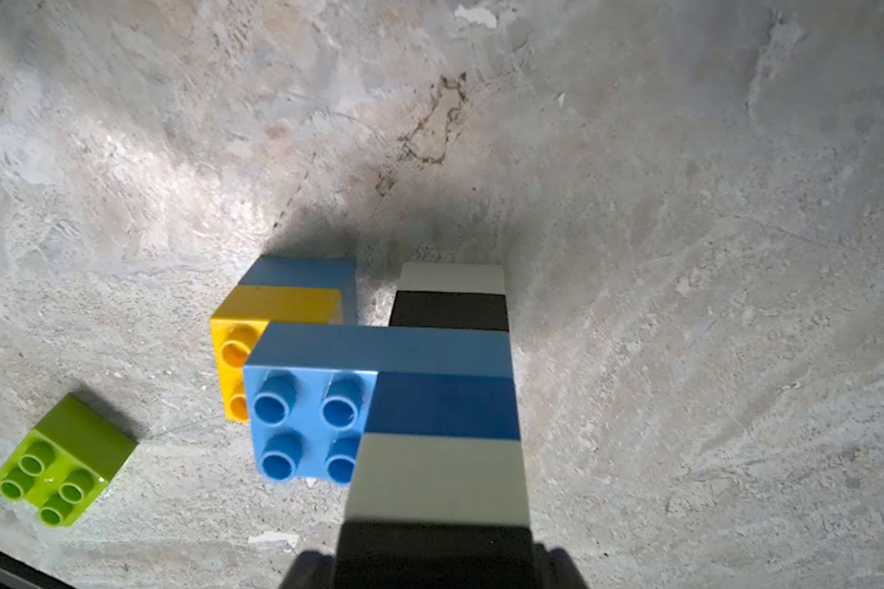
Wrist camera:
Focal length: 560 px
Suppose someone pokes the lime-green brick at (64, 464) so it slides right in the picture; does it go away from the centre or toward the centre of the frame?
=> toward the centre
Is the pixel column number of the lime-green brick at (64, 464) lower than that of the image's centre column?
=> yes
